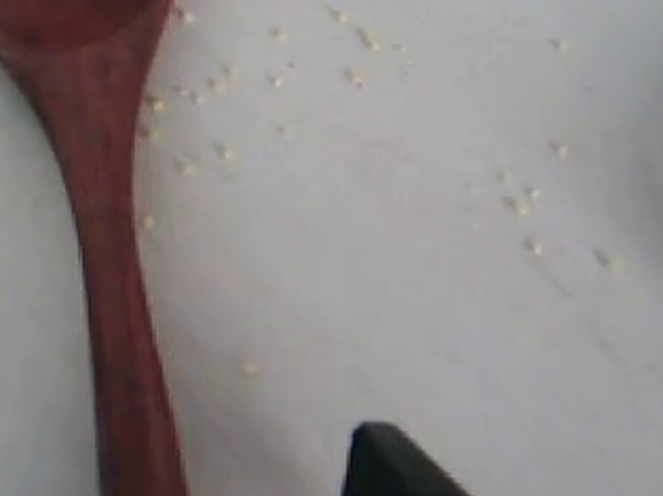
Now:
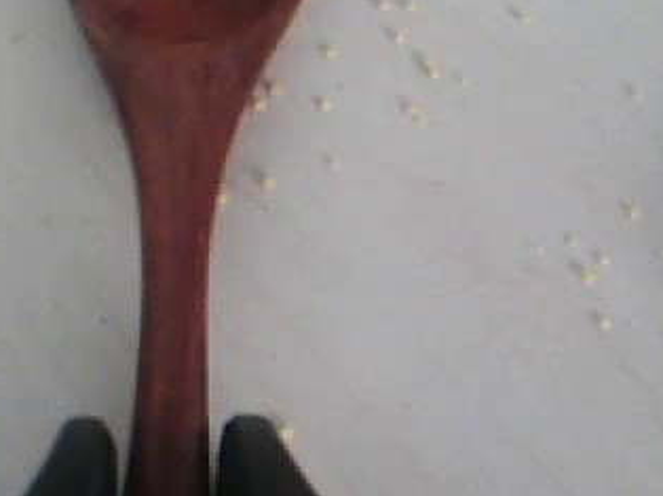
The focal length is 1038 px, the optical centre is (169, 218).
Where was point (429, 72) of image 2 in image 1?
[370, 45]
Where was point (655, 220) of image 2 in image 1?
[583, 154]
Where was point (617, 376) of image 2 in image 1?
[552, 295]
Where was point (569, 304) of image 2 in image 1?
[505, 235]
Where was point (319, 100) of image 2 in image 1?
[272, 78]
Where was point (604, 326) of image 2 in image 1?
[537, 250]
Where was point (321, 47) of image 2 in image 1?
[273, 32]
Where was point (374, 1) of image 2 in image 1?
out of view
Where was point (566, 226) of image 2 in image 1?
[501, 167]
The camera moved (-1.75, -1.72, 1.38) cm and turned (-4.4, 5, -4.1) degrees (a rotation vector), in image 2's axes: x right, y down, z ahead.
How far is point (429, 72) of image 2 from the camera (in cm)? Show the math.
In image 1: (370, 45)
Lens distortion: small
Corrected for the turn = (370, 45) rotated by (4.4, -5, 4.1) degrees = (294, -23)
Disparity in x = 294 - 429 = -135 px
Pixels from centre = 294 - 169 = 125 px
Depth = (focal length * move right - pixels from centre * move ahead) / disparity = (1038 * (-1.75) - 125 * 1.38) / (-135) = (-1816.5 - 172.5) / (-135) = -1989 / (-135) = 14.7 cm
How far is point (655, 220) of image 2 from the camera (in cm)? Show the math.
In image 1: (583, 154)
Lens distortion: small
Corrected for the turn = (583, 154) rotated by (4.4, -5, 4.1) degrees = (490, 103)
Disparity in x = 490 - 655 = -165 px
Pixels from centre = 490 - 169 = 321 px
Depth = (focal length * move right - pixels from centre * move ahead) / disparity = (1038 * (-1.75) - 321 * 1.38) / (-165) = (-1816.5 - 442.98) / (-165) = -2259.48 / (-165) = 13.7 cm
